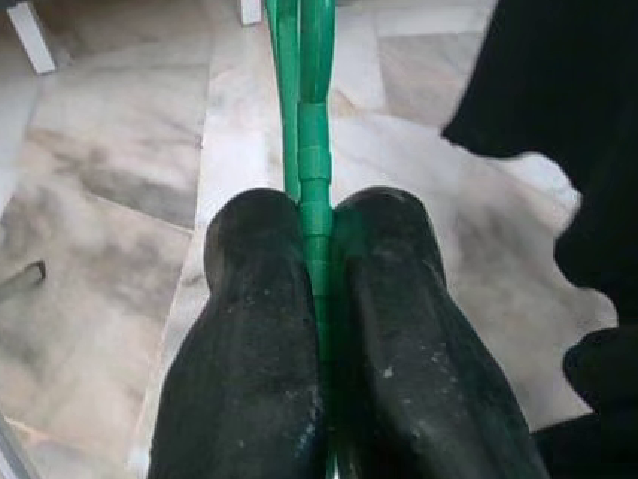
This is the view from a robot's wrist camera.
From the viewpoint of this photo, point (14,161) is 35.9 inches away.
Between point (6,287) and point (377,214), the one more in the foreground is point (377,214).
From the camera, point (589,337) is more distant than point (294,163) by 14.7 inches.
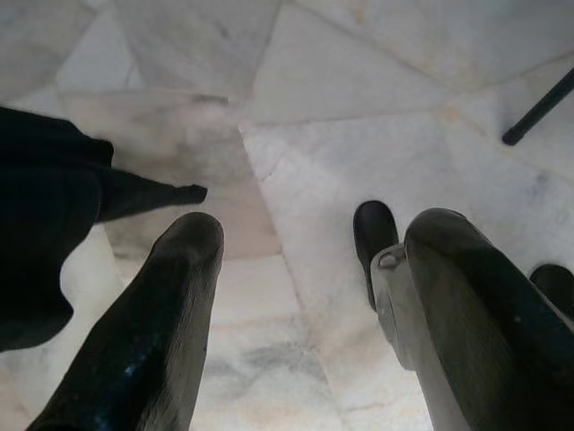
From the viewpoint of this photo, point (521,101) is 22.1 inches away.
